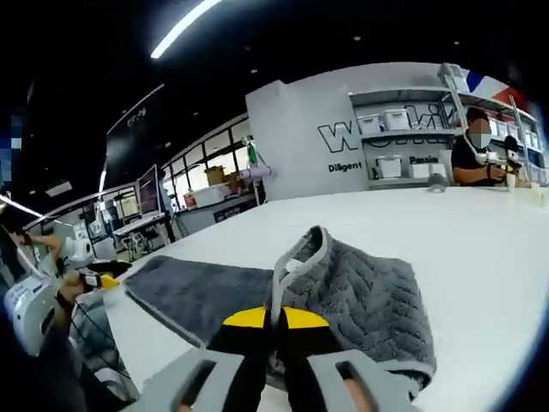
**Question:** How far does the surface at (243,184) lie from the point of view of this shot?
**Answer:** 3006 millimeters.

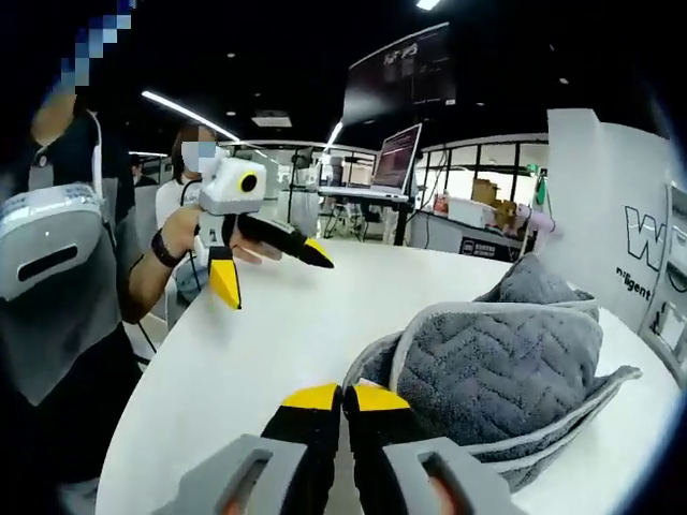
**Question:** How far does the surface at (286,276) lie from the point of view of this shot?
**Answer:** 337 millimeters.

